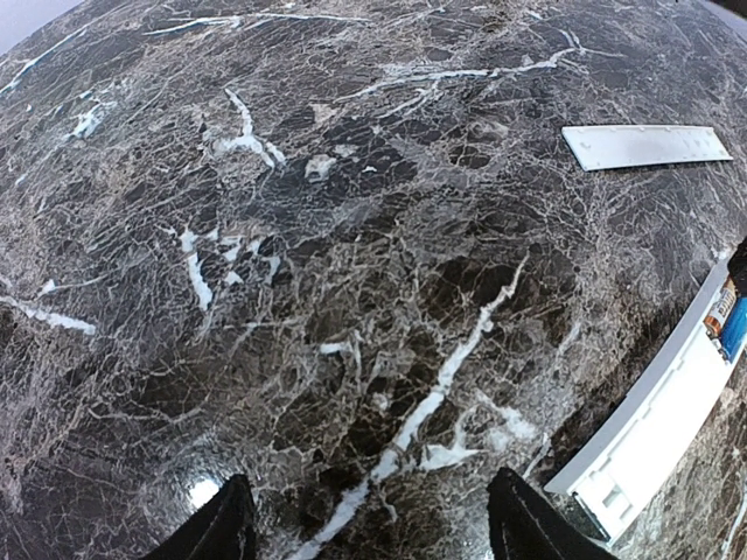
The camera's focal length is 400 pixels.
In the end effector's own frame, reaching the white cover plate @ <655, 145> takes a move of 17 centimeters to the right, 9 centimeters up and 14 centimeters forward.
